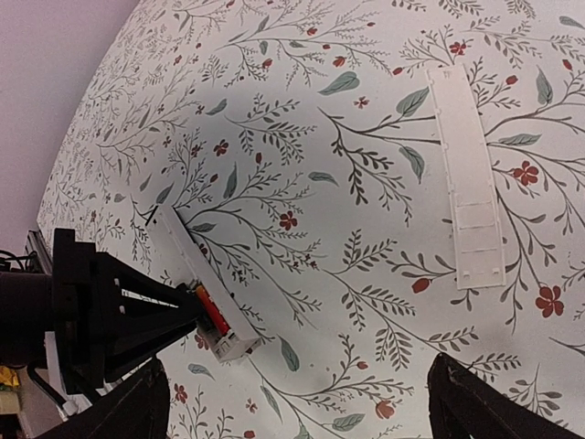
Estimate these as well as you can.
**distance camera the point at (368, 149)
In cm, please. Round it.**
20 centimeters.

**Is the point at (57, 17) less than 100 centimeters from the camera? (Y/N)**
Y

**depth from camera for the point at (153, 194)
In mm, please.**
The point at (153, 194) sits about 314 millimeters away.

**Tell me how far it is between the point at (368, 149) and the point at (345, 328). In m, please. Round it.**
I get 0.12 meters.

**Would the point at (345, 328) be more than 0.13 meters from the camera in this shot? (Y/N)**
Y

